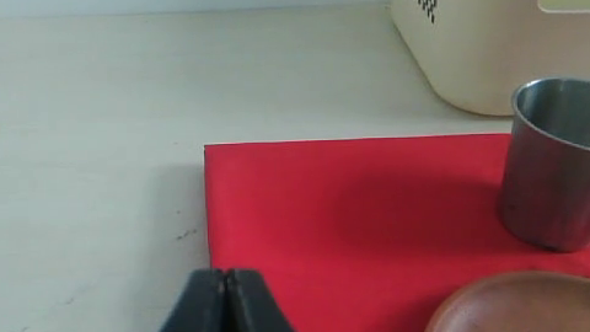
### Is more or less of the cup found on the photo's left half than on its right half?
Less.

### Which answer, left or right, is the true side of the gripper where the cup sits in the camera view?
Right.

